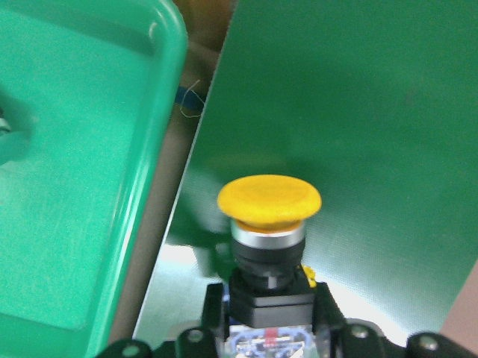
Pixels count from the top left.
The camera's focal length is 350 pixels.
width of the yellow button at pixel (263, 201): 40 mm
the yellow button at pixel (263, 201) depth value: 130 mm
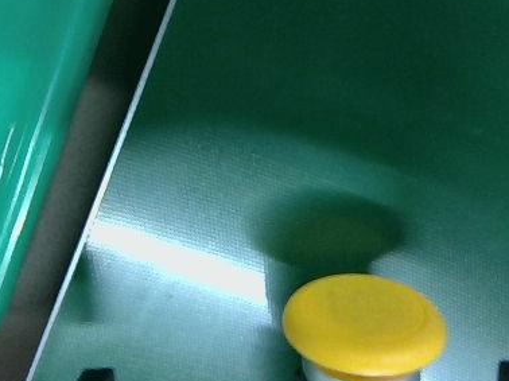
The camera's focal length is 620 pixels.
the yellow button depth value: 143 mm
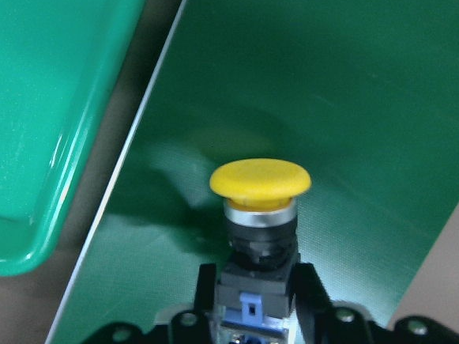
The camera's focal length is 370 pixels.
the yellow button depth value: 133 mm
